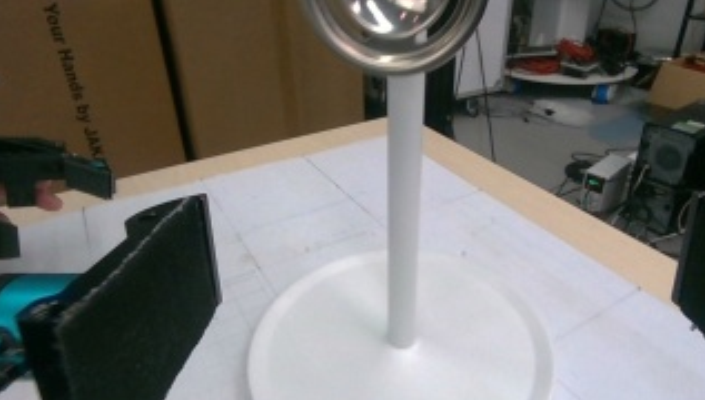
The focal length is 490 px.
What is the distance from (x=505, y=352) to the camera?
318 millimetres

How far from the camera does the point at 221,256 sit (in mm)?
453

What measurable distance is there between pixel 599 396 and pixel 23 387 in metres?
0.375

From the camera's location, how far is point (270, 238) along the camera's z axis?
0.472 meters

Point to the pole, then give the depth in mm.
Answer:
(403, 203), 270 mm

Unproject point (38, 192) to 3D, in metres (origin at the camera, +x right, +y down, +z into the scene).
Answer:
(-0.242, -0.006, 0.395)

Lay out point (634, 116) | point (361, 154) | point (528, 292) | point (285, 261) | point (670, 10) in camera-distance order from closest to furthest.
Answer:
point (528, 292)
point (285, 261)
point (361, 154)
point (634, 116)
point (670, 10)

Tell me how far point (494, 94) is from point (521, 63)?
0.270 metres

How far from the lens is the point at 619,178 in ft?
5.172

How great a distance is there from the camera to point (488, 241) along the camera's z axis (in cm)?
44.9

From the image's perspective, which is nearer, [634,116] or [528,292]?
[528,292]

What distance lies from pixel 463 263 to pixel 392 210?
0.504ft

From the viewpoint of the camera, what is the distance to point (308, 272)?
42.4 centimetres

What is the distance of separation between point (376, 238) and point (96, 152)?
1682 millimetres

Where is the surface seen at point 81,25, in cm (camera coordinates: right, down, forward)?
(-89.1, -57.8, 165.9)

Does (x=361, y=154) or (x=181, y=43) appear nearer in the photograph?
(x=361, y=154)

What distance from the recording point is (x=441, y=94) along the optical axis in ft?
5.076

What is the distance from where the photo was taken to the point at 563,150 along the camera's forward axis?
2109mm
